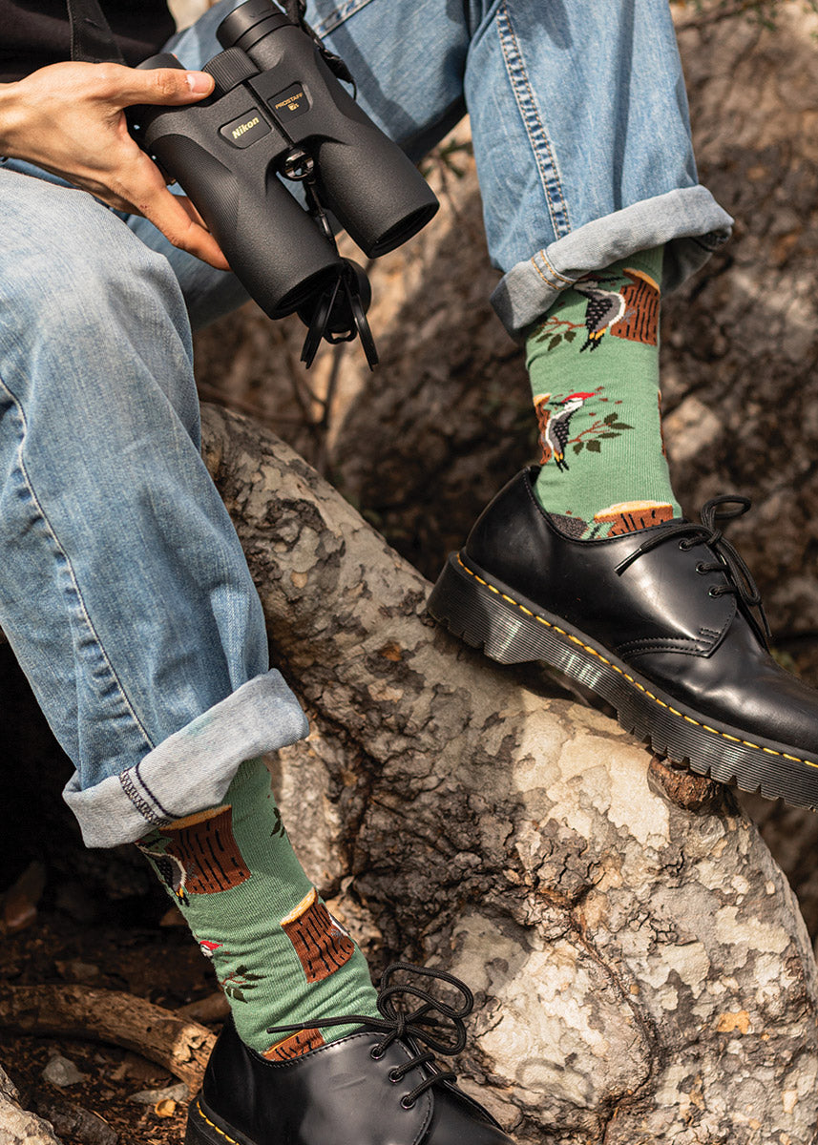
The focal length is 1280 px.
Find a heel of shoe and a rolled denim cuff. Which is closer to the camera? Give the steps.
Heel of shoe: pixel (484, 616), depth ≈ 95.7 cm
Rolled denim cuff: pixel (189, 763), depth ≈ 71.3 cm
Depths: 71.3 < 95.7
Closer to the camera: rolled denim cuff
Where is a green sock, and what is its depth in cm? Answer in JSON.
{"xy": [262, 920], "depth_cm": 77.9}
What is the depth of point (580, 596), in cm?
92.0
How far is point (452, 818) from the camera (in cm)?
94.9
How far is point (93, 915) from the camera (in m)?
1.106
